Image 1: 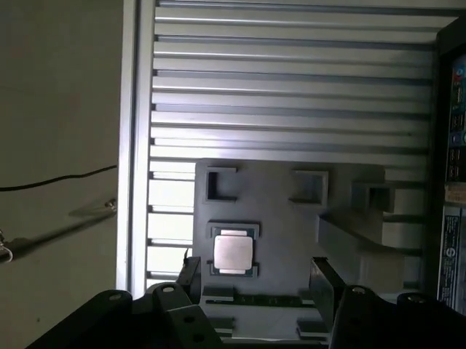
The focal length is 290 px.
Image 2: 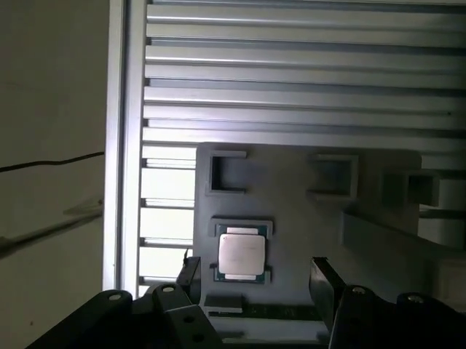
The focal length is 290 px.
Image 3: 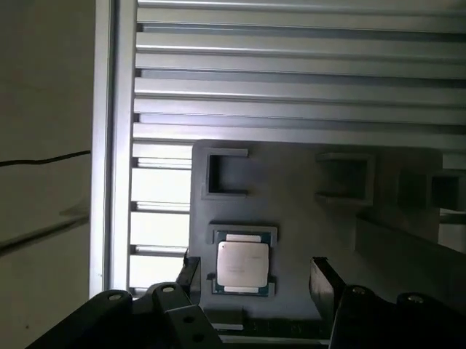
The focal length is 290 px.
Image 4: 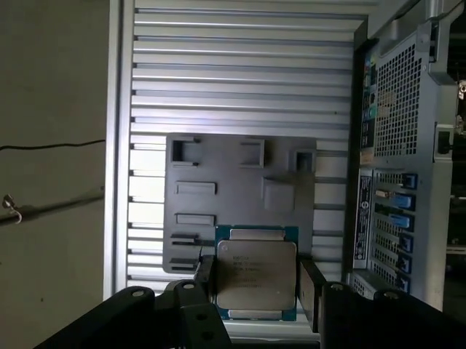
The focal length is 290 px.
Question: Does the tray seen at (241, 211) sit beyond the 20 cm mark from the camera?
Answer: Yes.

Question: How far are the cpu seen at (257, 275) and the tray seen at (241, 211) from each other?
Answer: 26.5 cm.

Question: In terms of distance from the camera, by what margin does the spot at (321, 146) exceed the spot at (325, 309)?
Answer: 32.5 cm.

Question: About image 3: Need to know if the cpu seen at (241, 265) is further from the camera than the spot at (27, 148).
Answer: No.

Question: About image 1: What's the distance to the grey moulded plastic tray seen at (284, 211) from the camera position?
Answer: 33.0 cm.

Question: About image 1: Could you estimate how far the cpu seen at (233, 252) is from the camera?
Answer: 31.7 cm.

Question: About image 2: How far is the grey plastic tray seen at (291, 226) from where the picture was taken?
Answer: 27.8 cm.

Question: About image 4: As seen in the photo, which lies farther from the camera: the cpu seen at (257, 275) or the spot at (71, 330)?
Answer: The cpu seen at (257, 275).

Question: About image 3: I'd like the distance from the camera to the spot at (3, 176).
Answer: 111.3 cm.

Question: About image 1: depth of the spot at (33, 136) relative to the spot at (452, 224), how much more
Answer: 87.3 cm.

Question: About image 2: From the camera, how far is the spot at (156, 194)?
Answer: 28.6 cm.

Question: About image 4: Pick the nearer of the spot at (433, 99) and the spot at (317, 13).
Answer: The spot at (433, 99).

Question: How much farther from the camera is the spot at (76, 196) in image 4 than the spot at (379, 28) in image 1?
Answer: 95.8 cm.

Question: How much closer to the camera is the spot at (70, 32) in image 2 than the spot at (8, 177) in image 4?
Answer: 17.2 cm.

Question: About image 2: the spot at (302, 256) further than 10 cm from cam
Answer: Yes.

